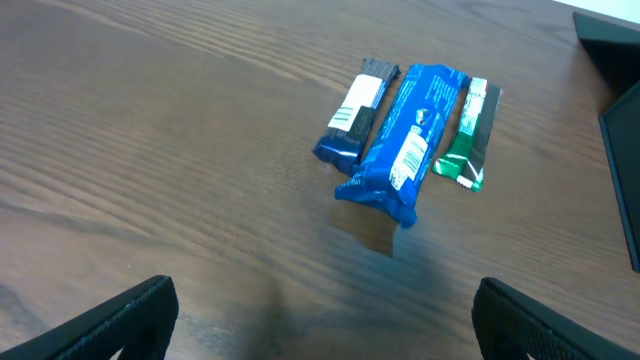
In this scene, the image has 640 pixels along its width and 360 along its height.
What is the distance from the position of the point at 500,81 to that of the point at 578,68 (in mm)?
122

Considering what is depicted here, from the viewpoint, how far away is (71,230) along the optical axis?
20.0cm

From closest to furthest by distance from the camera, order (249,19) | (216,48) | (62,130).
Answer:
(62,130)
(216,48)
(249,19)

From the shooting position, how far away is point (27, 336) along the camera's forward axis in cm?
16.7

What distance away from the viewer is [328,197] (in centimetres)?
23.7

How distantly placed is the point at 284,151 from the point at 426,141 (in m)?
0.107

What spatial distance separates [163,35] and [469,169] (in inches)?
12.19

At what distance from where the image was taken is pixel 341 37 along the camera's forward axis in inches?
13.93

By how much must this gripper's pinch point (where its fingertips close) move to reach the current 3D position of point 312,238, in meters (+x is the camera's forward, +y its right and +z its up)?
(0.123, -0.006, -0.005)

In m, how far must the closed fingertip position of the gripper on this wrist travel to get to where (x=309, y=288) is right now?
0.109

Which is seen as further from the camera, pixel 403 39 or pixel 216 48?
pixel 403 39

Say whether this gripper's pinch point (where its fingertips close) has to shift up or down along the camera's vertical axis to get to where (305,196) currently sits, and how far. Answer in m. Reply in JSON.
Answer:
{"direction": "up", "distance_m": 0.022}

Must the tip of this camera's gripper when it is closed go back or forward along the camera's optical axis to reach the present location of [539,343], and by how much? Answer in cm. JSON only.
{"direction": "back", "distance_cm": 2.8}

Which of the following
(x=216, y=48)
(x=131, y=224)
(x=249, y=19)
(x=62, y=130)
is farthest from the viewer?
(x=249, y=19)

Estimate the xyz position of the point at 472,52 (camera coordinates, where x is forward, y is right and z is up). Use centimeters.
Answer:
(37.3, 17.3, 14.8)

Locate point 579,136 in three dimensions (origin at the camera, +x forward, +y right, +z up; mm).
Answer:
(314, 251, 43)

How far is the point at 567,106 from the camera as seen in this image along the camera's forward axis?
1.110 ft

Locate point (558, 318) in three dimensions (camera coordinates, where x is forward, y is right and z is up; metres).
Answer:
(0.068, 0.050, -0.029)

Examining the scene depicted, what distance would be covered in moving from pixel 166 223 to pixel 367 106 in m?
0.171

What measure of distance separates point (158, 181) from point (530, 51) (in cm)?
43.3

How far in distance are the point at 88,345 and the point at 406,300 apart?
177 mm

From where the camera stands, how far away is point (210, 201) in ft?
0.733

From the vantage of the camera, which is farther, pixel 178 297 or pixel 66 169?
pixel 66 169

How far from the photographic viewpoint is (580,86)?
363mm

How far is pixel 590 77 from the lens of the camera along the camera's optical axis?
0.377 meters

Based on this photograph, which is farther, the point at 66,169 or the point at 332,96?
the point at 332,96

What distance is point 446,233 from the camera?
9.20 inches
